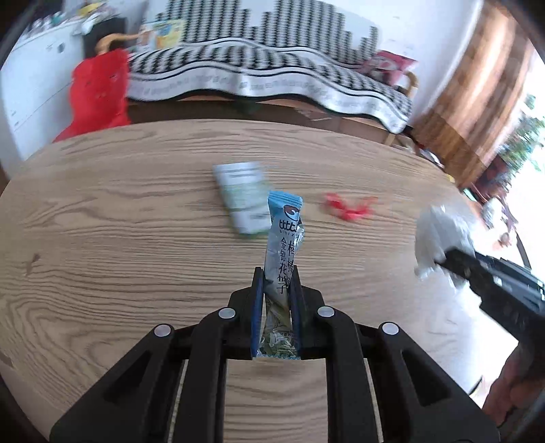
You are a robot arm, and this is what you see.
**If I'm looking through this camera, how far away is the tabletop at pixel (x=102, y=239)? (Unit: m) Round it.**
0.17 metres or so.

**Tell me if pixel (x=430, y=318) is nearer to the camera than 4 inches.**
No.

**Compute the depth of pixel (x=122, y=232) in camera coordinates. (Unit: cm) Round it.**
18 centimetres or so.

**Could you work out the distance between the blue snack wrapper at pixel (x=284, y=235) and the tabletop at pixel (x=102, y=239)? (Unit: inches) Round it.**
~8 inches

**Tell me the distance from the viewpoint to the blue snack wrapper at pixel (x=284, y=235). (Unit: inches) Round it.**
About 4 inches from the camera.

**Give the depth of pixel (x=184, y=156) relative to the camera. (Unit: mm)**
It's roughly 263 millimetres from the lens.

